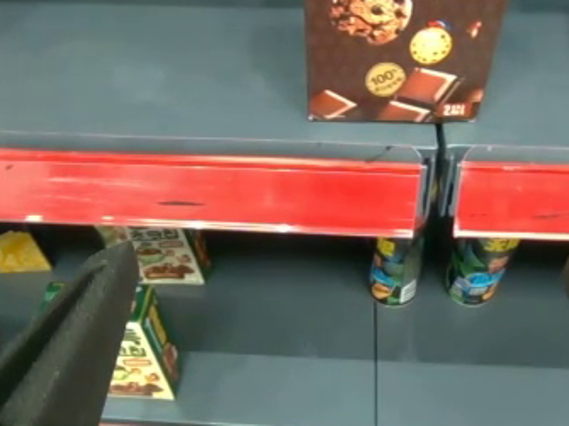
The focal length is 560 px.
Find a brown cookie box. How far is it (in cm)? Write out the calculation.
Location: (422, 90)
Edges: (308, 48), (495, 48)
Size in pixels = 495 - 308 = 187 px
Real size ≈ 9.4 cm
Depth = focal length × real size / size in pixels = 560 × 9.4 / 187 = 28.1 cm
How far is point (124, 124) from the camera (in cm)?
30.5
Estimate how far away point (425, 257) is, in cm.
68.9
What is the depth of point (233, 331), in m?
0.64
